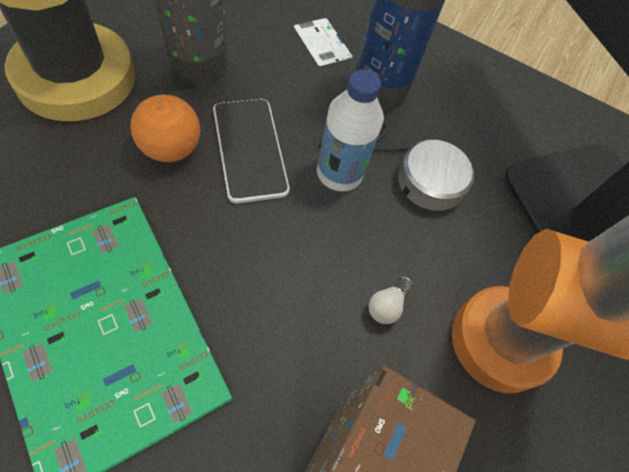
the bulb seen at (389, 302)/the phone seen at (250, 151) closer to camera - The bulb
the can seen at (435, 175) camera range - 0.538 metres
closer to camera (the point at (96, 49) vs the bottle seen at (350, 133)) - The bottle seen at (350, 133)
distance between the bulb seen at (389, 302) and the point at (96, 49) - 0.437 metres
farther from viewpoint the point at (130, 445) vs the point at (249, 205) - The point at (249, 205)
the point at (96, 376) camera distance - 0.418 metres
